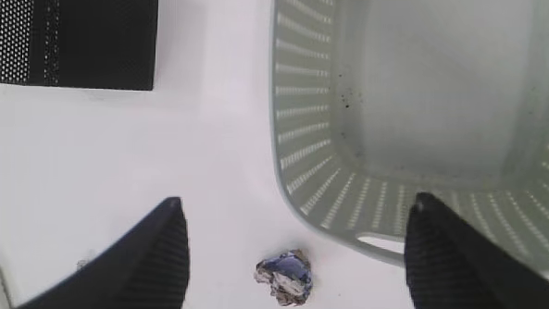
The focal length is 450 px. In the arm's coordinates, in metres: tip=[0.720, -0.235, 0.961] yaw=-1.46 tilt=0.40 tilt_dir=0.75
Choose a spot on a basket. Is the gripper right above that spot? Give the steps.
Basket: pixel (432, 65)
Going straight down, the gripper lands at: (354, 124)
Error right in the picture ≈ 0.046 m
Error up in the picture ≈ 0.037 m
Picture right, in the arm's axes = (cos(yaw), sin(yaw)) = (cos(-1.46), sin(-1.46)) = (0.111, -0.994)
Picture up, in the arm's axes = (-sin(yaw), cos(yaw)) = (0.994, 0.111)
Move = error right · picture right + error up · picture up = 0.046 · (0.111, -0.994) + 0.037 · (0.994, 0.111) = (0.042, -0.042) m
New position = tip + move = (0.720, -0.235) + (0.042, -0.042) = (0.762, -0.277) m
Length of the move = √(0.042² + (-0.042)²) = 0.059 m
Lined up (within 0.02 m)? 0.059 ≥ 0.02, so no
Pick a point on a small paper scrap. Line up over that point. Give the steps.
Small paper scrap: pixel (287, 274)
Going straight down, the gripper lands at: (354, 124)
Error right in the picture ≈ -0.037 m
Error up in the picture ≈ -0.090 m
Picture right, in the arm's axes = (cos(yaw), sin(yaw)) = (cos(-1.46), sin(-1.46)) = (0.111, -0.994)
Picture up, in the arm's axes = (-sin(yaw), cos(yaw)) = (0.994, 0.111)
Move = error right · picture right + error up · picture up = -0.037 · (0.111, -0.994) + (-0.090) · (0.994, 0.111) = (-0.094, 0.027) m
New position = tip + move = (0.720, -0.235) + (-0.094, 0.027) = (0.626, -0.208) m
Length of the move = √((-0.094)² + 0.027²) = 0.098 m
Lined up already (within 0.02 m)? 0.098 ≥ 0.02, so no
